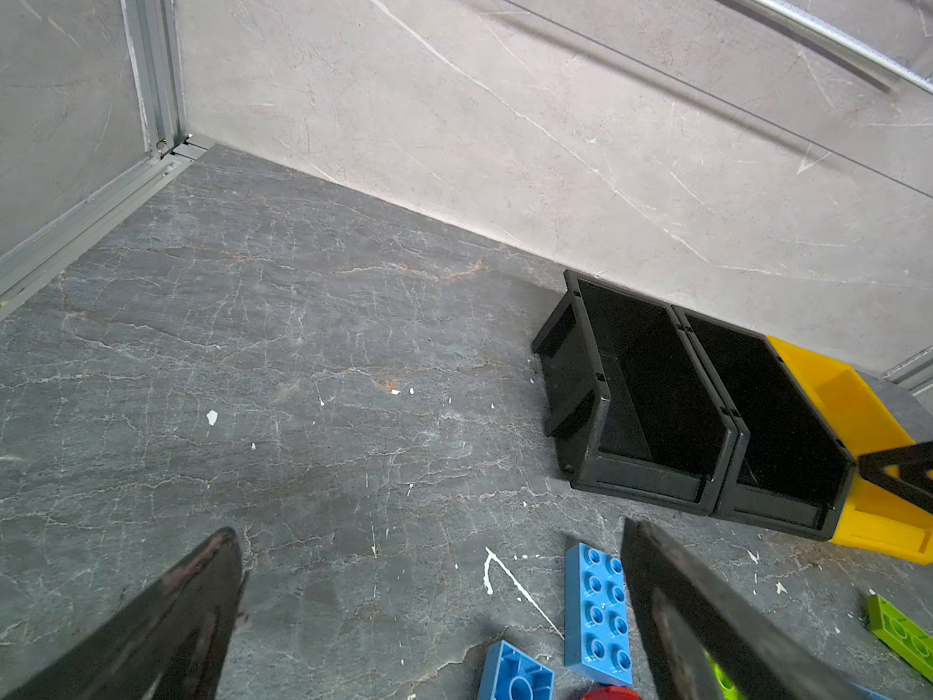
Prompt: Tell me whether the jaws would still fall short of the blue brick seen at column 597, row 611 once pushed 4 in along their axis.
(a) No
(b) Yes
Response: a

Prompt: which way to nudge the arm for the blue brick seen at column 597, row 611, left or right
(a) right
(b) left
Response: a

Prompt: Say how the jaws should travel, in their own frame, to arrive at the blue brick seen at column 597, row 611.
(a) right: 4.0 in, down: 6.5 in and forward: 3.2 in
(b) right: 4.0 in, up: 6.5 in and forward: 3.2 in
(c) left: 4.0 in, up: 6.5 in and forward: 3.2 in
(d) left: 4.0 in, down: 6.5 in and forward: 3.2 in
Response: a

